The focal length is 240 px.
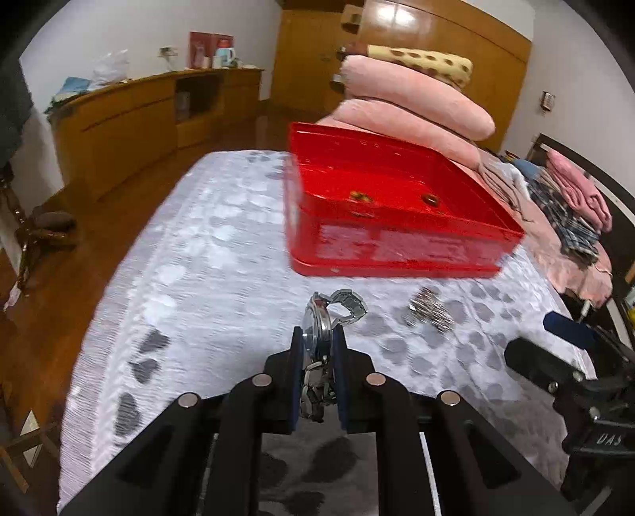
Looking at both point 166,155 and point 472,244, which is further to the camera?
point 166,155

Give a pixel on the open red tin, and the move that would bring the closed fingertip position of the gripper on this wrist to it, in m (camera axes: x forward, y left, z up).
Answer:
(397, 198), offset (0.188, -0.111, 0.135)

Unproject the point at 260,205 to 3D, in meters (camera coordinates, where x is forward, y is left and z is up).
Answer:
(0.246, 0.061, 0.069)

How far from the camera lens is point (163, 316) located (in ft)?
0.455

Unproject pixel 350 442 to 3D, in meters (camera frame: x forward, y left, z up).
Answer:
(0.107, -0.018, -0.093)

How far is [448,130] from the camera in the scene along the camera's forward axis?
0.753 metres

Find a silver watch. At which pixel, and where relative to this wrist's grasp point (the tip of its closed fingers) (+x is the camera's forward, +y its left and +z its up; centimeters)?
[318, 329], offset (-2.5, 0.0, 0.9)

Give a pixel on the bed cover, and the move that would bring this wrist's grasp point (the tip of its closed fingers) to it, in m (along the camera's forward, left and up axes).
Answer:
[199, 258], offset (0.049, 0.095, 0.045)

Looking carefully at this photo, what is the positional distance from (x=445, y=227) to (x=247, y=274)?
15.6 centimetres

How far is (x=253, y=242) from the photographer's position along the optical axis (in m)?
0.204

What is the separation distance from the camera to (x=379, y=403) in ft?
0.225

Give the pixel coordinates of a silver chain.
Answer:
(429,309)

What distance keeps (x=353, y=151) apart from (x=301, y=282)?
9.75 inches

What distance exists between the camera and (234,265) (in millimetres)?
182

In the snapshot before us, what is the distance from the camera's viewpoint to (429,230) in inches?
6.59

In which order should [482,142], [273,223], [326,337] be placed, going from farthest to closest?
1. [482,142]
2. [273,223]
3. [326,337]

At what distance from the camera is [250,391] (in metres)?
0.071

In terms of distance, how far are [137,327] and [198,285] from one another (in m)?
0.056

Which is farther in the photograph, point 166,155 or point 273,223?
point 166,155

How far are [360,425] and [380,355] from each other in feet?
0.296

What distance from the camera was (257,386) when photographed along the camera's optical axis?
0.074 m
